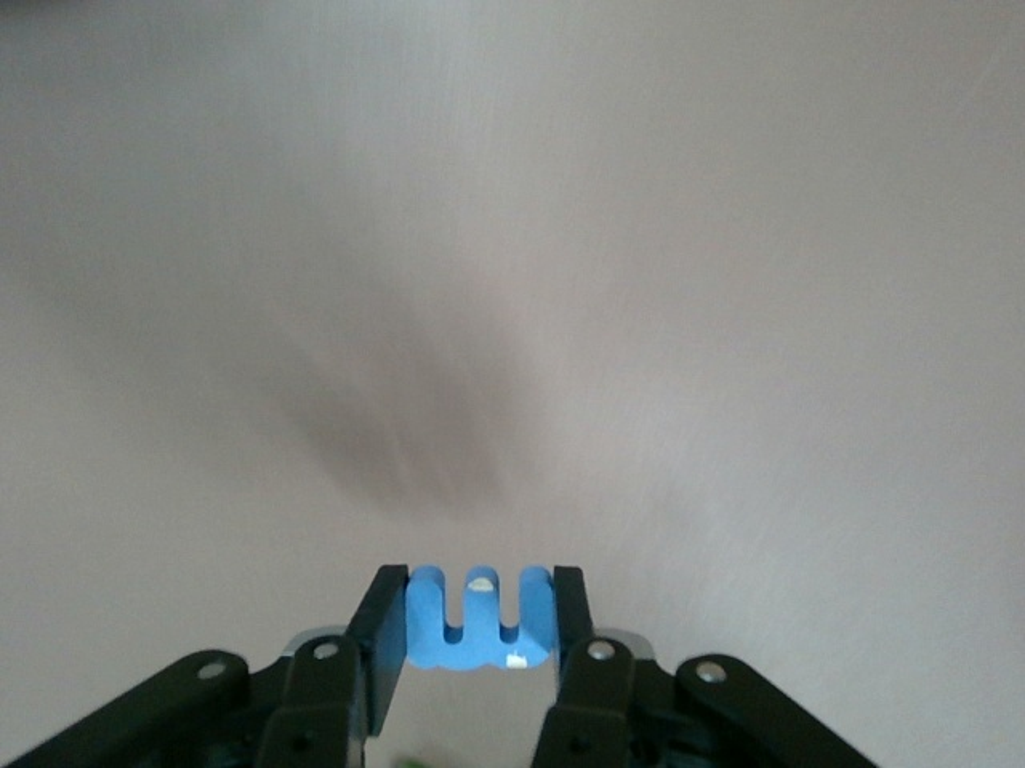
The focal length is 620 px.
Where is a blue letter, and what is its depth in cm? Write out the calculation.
Position in the image: (478, 621)
Opposite edges: (482, 567), (482, 666)
Apparent size = 666 - 567 = 99 px
True size ≈ 2.3 cm
Depth = focal length * true size / apparent size = 620 * 2.3 / 99 = 14.4 cm
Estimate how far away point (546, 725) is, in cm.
8.9
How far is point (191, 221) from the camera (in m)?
0.193
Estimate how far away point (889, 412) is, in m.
0.208
